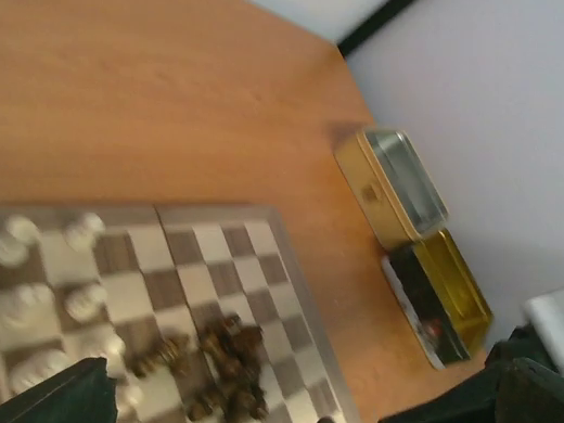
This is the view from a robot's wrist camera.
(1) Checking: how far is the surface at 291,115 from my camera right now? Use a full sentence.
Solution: From the lens, the surface at 291,115 is about 60.5 cm away.
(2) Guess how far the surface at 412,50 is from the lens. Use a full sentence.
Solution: The picture puts the surface at 412,50 at a depth of 84.5 cm.
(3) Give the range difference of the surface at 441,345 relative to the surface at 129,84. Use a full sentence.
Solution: Taking the surface at 129,84 as the reference, the surface at 441,345 is farther away by 14.5 cm.
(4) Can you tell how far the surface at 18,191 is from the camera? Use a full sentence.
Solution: The picture puts the surface at 18,191 at a depth of 28.9 cm.
